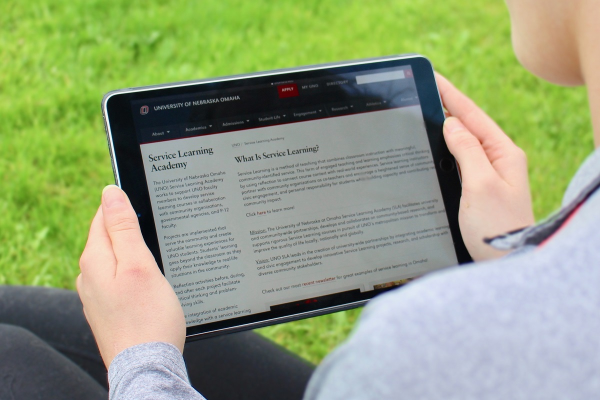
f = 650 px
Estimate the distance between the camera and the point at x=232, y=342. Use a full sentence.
The z-distance from the camera to the point at x=232, y=342 is 53.8 cm.
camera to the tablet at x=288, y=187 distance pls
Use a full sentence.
Seen from the camera, the tablet at x=288, y=187 lies at a depth of 48.2 cm.
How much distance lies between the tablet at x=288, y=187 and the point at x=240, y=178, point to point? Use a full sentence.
In the real scene, the tablet at x=288, y=187 and the point at x=240, y=178 are separated by 3.7 cm, point to point.
